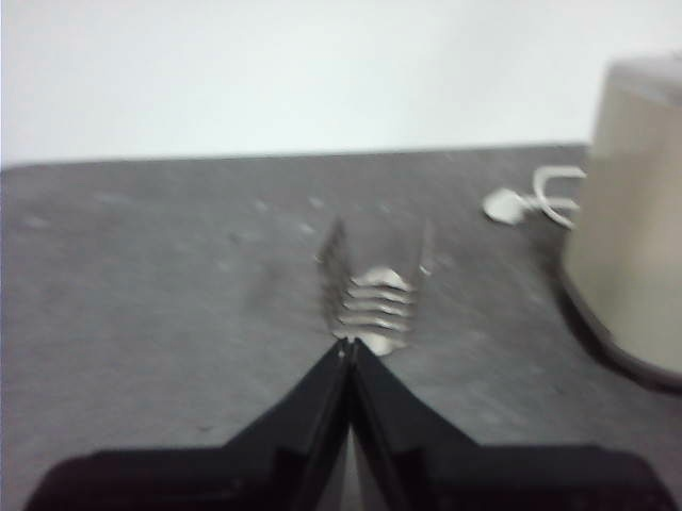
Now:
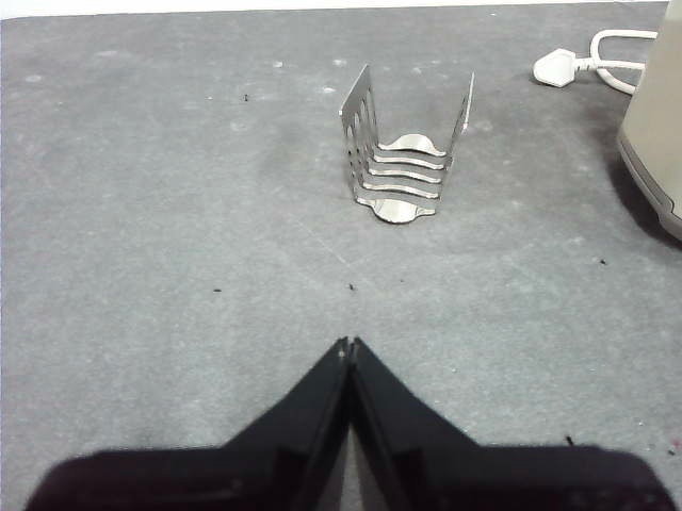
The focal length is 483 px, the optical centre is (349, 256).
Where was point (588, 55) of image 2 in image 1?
[533, 194]
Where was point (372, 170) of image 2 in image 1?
[348, 306]
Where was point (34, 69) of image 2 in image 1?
[35, 213]
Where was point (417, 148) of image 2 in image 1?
[388, 284]
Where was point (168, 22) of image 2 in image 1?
[163, 168]
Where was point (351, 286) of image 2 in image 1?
hidden
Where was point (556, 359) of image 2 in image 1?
hidden
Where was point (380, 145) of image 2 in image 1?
[355, 281]
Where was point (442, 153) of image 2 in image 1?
[411, 289]
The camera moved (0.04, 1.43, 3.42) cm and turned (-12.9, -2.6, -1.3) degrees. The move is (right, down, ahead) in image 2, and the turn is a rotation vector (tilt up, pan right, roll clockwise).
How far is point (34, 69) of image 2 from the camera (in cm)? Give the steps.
Match in image 1: (35, 213)
Lens distortion: small
Without the rotation = (35, 213) rotated by (12.9, 2.6, 1.3) degrees = (54, 95)
Disparity in y = 95 - 69 = 26 px
Pixels from centre = 95 - 256 = -161 px
Depth = (focal length * move down - pixels from centre * move ahead) / disparity = (483 * 1.43 - (-161) * 3.42) / 26 = (690.69 - (-550.62)) / 26 = 1241.31 / 26 = 47.7 cm
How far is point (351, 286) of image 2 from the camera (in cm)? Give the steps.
Match in image 1: hidden, so can't triangulate
Estimated depth ~ 26.1 cm
